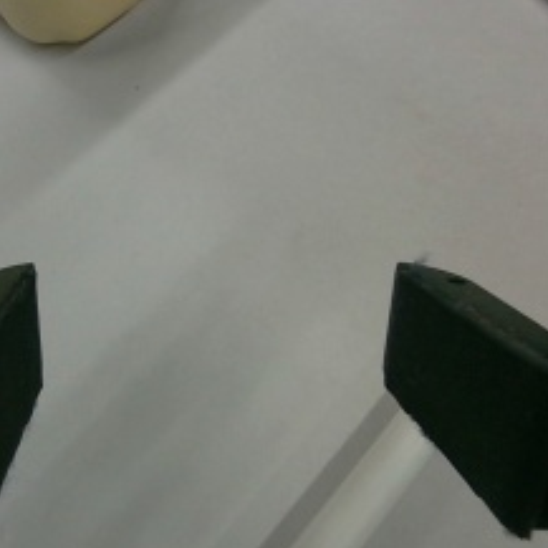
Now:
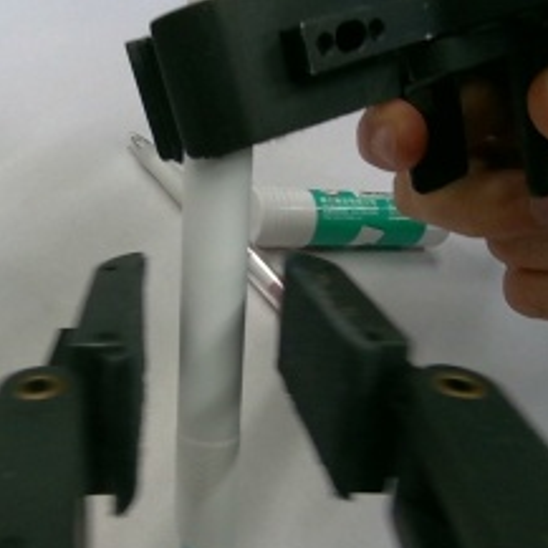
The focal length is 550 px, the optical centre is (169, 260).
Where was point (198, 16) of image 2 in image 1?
moved
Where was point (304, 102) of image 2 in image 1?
moved
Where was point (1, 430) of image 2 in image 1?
on the gripper
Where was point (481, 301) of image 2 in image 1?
out of view
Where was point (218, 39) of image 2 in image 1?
moved
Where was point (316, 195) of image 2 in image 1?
out of view
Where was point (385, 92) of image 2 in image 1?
moved
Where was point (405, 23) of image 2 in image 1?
moved
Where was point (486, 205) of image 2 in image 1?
out of view
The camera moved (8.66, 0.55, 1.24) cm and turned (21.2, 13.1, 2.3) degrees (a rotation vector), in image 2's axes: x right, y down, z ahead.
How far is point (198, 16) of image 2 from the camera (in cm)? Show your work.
Match in image 1: it moved, so can't triangulate
Depth by eye ≈ 8.3 cm
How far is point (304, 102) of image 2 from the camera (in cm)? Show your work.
Match in image 1: it moved, so can't triangulate
Depth by eye ≈ 9.5 cm
